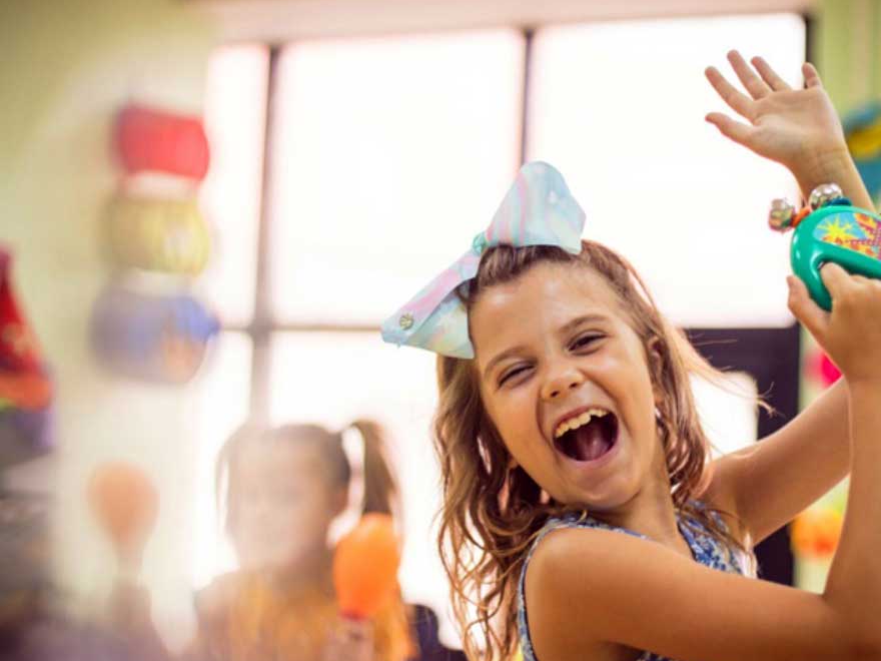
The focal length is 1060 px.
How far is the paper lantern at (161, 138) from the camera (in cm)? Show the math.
Opposite edges: (112, 142), (209, 142)
Actual span ≈ 27.6 cm
Span in the image = 209 − 112 = 97 px
Distance = focal length × actual span / span in the image = 1060 × 27.6 / 97 = 301.6 cm
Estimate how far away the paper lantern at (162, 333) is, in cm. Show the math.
Opposite edges: (89, 330), (220, 330)
Actual span ≈ 37.3 cm
Span in the image = 220 − 89 = 131 px
Distance = focal length × actual span / span in the image = 1060 × 37.3 / 131 = 301.8 cm
